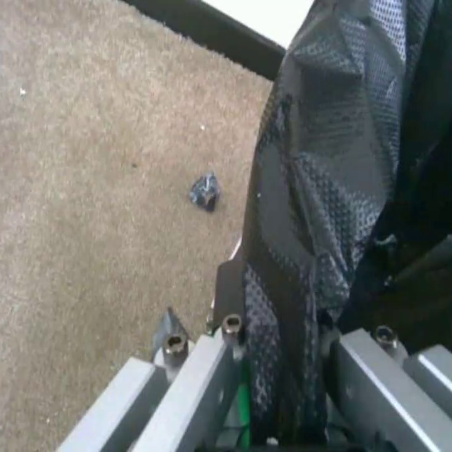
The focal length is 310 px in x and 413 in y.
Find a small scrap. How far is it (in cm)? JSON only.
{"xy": [205, 191], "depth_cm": 44.3}
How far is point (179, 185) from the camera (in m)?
0.433
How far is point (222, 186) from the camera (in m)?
0.456
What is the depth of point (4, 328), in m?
0.322
